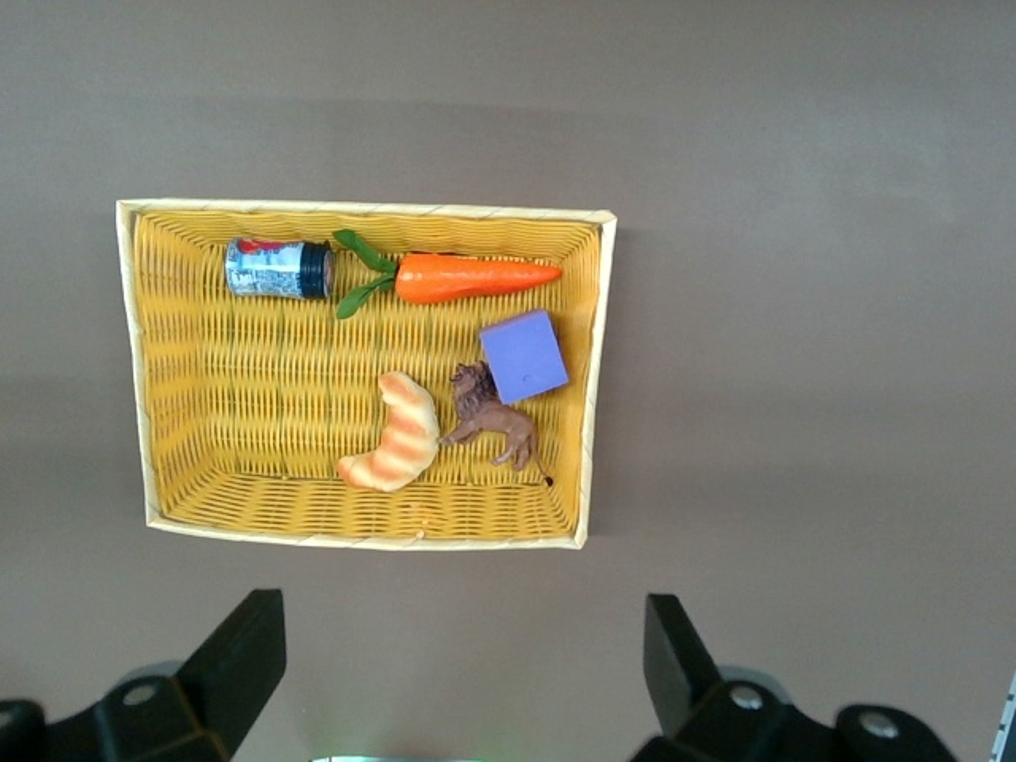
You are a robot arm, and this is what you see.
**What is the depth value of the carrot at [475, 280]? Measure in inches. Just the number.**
20.6

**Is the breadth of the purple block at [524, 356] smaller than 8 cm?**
yes

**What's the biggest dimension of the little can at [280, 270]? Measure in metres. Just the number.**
0.083

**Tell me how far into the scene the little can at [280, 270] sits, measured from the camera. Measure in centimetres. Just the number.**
49.8

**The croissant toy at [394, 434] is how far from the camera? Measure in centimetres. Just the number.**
54.7

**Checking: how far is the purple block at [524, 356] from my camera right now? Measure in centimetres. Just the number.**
50.8

